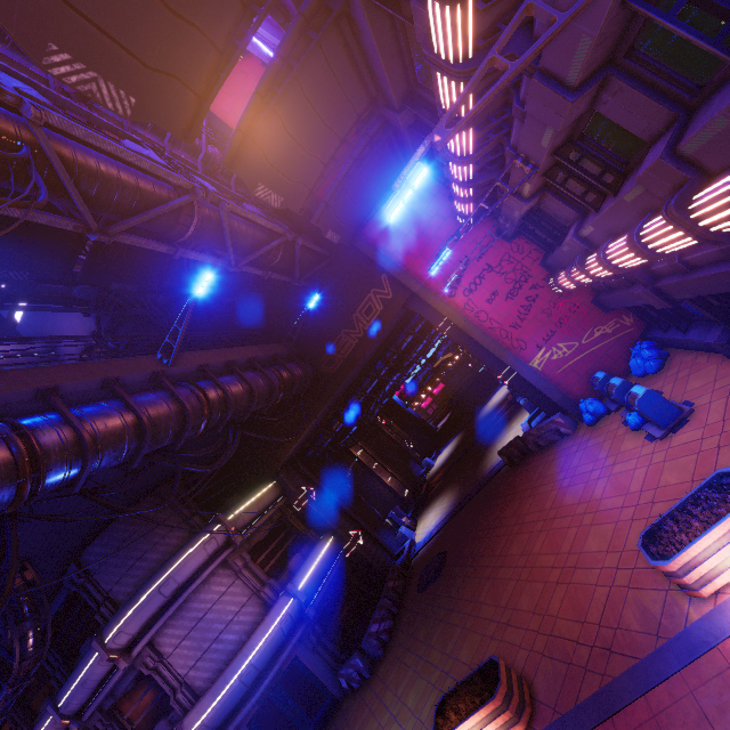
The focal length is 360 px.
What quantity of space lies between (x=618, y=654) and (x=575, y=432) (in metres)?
9.27

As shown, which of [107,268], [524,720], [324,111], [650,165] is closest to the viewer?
[650,165]

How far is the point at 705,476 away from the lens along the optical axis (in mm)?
7977

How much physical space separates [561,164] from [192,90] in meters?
8.09

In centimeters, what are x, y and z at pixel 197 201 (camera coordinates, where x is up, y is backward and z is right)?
(490, -1092, -500)

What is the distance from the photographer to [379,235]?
16.6 metres

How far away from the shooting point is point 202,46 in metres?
6.41

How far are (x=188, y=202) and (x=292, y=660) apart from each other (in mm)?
18277

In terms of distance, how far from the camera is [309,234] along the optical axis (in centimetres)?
2000

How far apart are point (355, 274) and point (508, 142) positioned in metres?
11.1

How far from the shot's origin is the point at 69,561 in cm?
1595

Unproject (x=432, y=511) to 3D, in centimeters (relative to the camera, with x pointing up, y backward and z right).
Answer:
(-979, -2438, 453)

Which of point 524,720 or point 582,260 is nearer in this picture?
point 524,720

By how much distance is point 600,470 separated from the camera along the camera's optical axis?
11.5 meters

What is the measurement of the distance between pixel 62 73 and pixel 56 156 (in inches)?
87.5

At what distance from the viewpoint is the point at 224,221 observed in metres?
11.3

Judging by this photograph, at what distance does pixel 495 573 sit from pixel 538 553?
80.2 inches

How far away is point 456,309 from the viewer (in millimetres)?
16000

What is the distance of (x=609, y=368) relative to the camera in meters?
14.6

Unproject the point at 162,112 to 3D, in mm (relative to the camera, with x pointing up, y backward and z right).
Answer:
(4548, -6570, -3644)

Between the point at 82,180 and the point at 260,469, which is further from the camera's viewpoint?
the point at 260,469

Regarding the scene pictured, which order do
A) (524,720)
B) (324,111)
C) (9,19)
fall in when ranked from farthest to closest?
1. (324,111)
2. (524,720)
3. (9,19)

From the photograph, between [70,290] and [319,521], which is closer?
[70,290]
